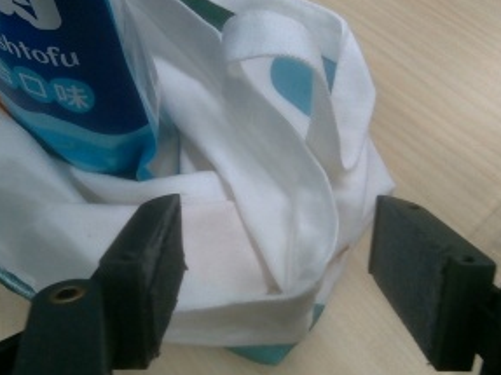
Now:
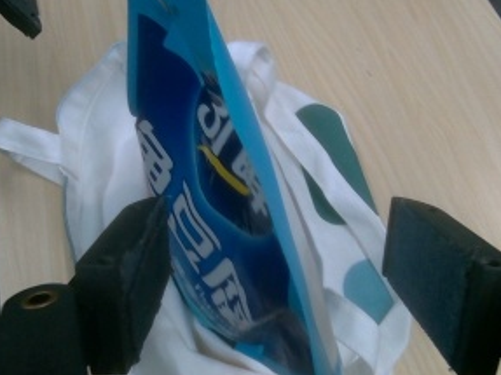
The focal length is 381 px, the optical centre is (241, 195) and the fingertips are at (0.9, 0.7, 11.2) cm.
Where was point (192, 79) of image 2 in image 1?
out of view
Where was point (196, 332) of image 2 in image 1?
[78, 181]
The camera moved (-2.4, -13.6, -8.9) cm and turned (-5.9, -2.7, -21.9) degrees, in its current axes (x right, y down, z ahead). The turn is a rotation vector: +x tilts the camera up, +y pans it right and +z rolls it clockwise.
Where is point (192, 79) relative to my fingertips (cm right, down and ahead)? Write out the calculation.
In image 1: out of view, so can't triangulate
Depth ≈ 15.3 cm
Right of the camera = (x - centre x) × depth / focal length = (192 - 241) × 15.3 / 381 = -2.0 cm
Down from the camera = (y - centre y) × depth / focal length = (79 - 195) × 15.3 / 381 = -4.7 cm
Offset = (right, down, depth) - fingertips = (-2.0, -4.7, 15.3) - (0.9, 0.7, 11.2) = (-2.9, -5.4, 4.1) cm
If I closed now, would that point be between the fingertips? no
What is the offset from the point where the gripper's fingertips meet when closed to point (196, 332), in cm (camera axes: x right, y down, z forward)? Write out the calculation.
In image 1: (78, 181)
Lens distortion: small
Without the rotation = (78, 181) rotated by (5.9, 2.7, 21.9) degrees = (120, 86)
Parallax in y = 86 - 332 = -246 px
Pixels from centre = 86 - 195 = -109 px
Depth = (focal length × move down - pixels from centre × move ahead) / parallax = (381 × (-13.6) - (-109) × (-8.9)) / (-246) = (-5181.6 - 970.1) / (-246) = -6151.7 / (-246) = 25.0 cm
Right of the camera = (x - centre x) × depth / focal length = (196 - 241) × 25.0 / 381 = -3.0 cm
Down from the camera = (y - centre y) × depth / focal length = (332 - 195) × 25.0 / 381 = 9.0 cm
Offset = (right, down, depth) - fingertips = (-3.0, 9.0, 25.0) - (0.9, 0.7, 11.2) = (-3.9, 8.3, 13.8) cm
If I closed now, would that point be between the fingertips? no
